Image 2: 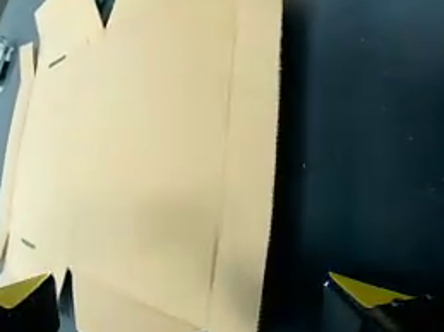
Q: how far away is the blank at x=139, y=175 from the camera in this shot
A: approximately 20.9 cm
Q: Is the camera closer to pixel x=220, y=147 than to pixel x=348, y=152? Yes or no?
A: no
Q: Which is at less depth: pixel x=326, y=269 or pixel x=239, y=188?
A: pixel x=326, y=269
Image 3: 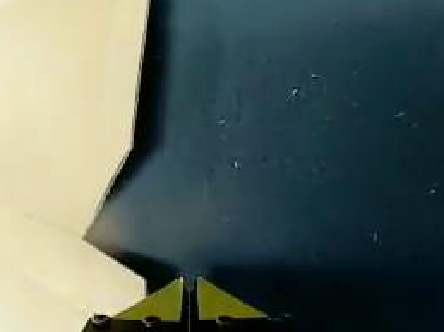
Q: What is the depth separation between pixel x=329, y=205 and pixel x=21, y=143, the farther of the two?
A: approximately 8.5 cm
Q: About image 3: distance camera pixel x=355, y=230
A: approximately 9.4 cm
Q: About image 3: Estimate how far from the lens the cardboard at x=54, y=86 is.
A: approximately 16.6 cm
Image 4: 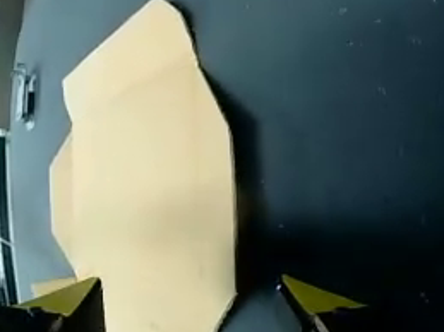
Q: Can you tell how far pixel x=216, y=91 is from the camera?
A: approximately 15.2 cm
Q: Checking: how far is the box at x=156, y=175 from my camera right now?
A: approximately 18.9 cm
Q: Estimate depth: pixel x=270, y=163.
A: approximately 12.9 cm
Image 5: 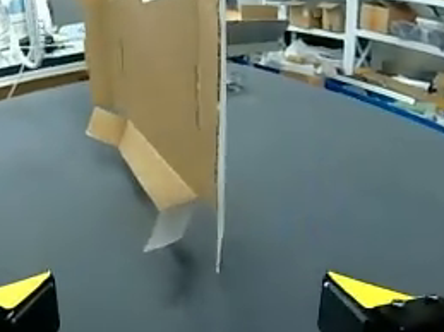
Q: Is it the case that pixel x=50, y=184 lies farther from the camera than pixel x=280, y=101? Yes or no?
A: no
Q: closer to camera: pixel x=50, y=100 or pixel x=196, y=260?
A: pixel x=196, y=260
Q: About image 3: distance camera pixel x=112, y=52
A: approximately 14.2 cm
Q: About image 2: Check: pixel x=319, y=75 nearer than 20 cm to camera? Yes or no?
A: yes
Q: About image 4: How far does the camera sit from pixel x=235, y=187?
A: approximately 14.3 cm
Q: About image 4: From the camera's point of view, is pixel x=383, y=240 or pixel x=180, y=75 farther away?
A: pixel x=180, y=75
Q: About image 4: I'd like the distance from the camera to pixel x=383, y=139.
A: approximately 9.5 cm
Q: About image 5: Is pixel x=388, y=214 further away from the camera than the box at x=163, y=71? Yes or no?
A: yes
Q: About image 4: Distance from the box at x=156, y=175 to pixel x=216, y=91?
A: approximately 6.2 cm
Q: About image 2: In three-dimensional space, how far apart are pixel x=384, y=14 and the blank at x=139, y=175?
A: approximately 15.6 cm
